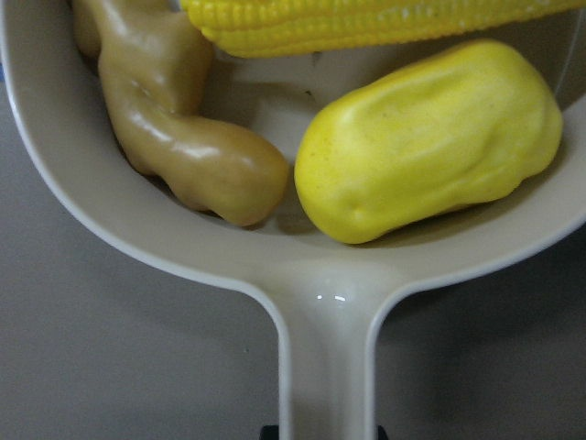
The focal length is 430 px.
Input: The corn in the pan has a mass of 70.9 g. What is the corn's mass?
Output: The corn has a mass of 70.9 g.
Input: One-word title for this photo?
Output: Produce
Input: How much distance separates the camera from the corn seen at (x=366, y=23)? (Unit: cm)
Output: ~13.8 centimetres
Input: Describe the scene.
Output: A pale, pan-shaped container with a handle sits on a grey surface. Inside it are an ear of yellow corn, a lumpy tan object that looks like ginger root, and a smooth, rounded yellow object. They look like plastic play food.
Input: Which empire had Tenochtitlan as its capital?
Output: Tenochtitlan was the capital of the Aztec Empire.
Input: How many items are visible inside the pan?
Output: Three items
